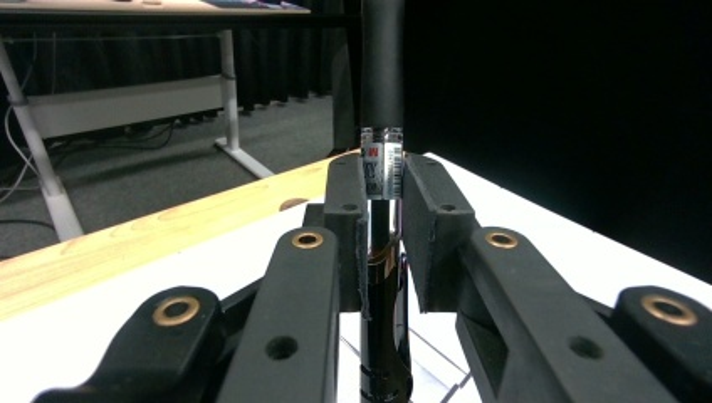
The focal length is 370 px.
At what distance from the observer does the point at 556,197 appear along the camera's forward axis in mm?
758

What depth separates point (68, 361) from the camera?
0.790 ft

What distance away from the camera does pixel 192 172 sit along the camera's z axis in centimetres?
166.3

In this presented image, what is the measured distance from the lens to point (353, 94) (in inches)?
55.32

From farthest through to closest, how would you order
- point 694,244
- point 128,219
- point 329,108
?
point 329,108
point 128,219
point 694,244

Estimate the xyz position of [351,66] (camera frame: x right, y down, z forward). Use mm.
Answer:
(-16, -506, 1360)

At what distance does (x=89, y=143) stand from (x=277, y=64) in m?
1.130

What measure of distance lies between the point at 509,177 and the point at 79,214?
1.462m

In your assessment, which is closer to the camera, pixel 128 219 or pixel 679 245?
pixel 679 245

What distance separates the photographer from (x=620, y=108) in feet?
2.053

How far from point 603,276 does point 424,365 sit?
0.795ft

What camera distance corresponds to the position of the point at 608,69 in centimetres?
62.6

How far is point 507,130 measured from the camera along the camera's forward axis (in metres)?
0.821

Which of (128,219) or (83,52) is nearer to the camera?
(128,219)

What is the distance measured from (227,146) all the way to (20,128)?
30.16 inches

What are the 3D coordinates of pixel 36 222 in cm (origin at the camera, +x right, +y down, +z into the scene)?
(-112.0, 7.2, 126.6)

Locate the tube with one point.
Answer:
(382, 76)

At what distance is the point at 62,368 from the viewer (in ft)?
0.778
